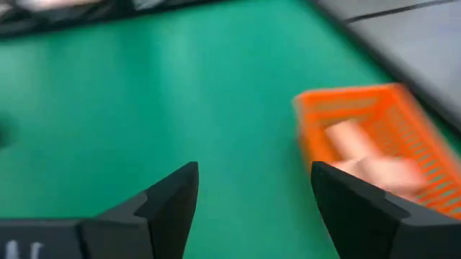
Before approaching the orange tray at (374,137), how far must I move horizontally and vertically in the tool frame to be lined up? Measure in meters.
Aligning the claw with the orange tray at (374,137) in the tool frame takes 0.150 meters to the right and 0.041 meters down.
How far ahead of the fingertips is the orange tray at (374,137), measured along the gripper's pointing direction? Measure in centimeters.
Along the gripper's pointing direction, the orange tray at (374,137) lies ahead of the fingertips by 14.5 centimeters.
